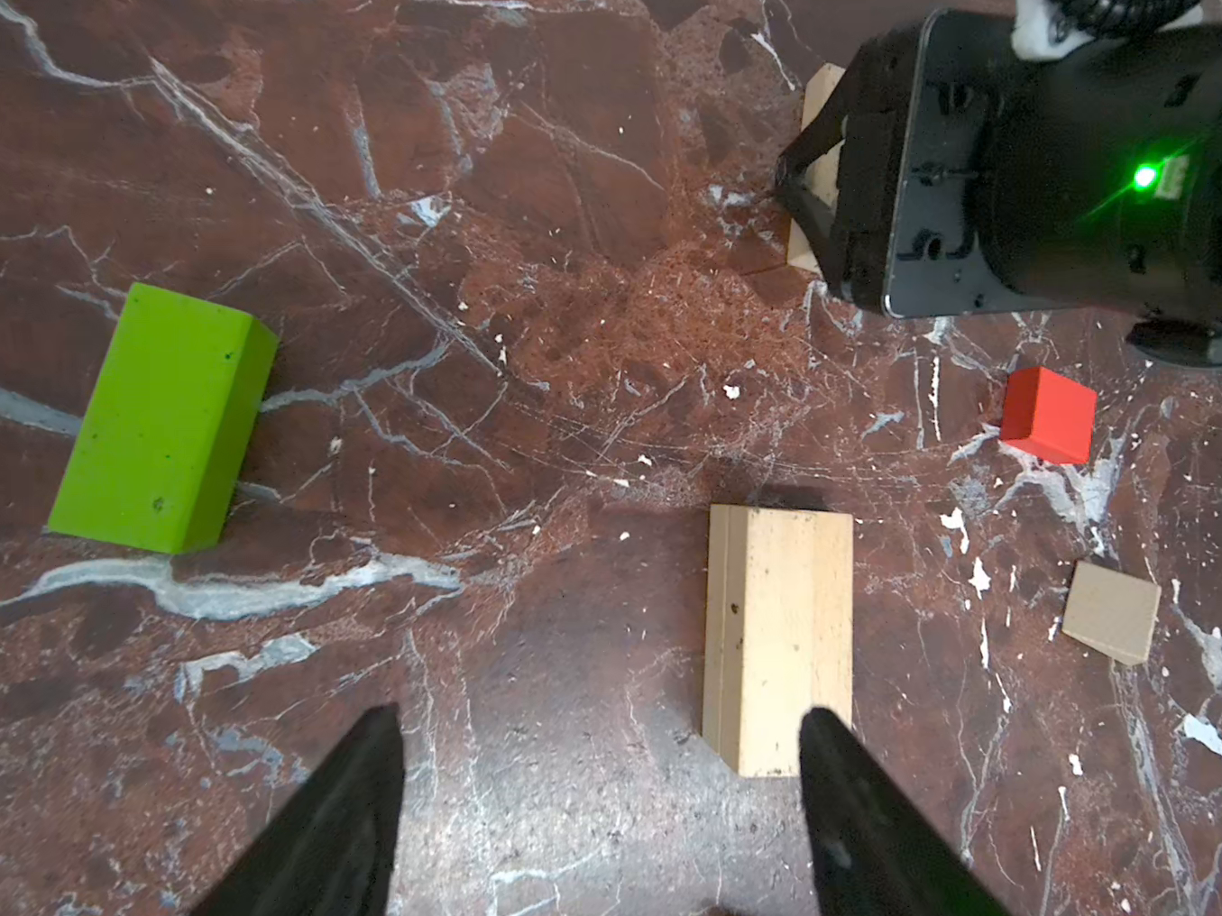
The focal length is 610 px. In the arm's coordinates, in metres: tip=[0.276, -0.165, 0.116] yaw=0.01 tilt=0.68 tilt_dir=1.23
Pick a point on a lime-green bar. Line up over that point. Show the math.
Lime-green bar: pixel (163, 419)
Where the gripper would land: (512, 625)
Error right in the picture ≈ -0.094 m
Error up in the picture ≈ 0.058 m
Picture right, in the arm's axes = (cos(yaw), sin(yaw)) = (cos(0.01), sin(0.01)) = (1.000, 0.010)
Picture up, in the arm's axes = (-sin(yaw), cos(yaw)) = (-0.010, 1.000)
Move = error right × picture right + error up × picture up = -0.094 × (1.000, 0.010) + 0.058 × (-0.010, 1.000) = (-0.095, 0.057) m
New position = tip + move = (0.276, -0.165) + (-0.095, 0.057) = (0.181, -0.108) m
Distance to move = √((-0.095)² + 0.057²) = 0.111 m
Lined up before moving (within 0.02 m)? 0.111 ≥ 0.02, so no
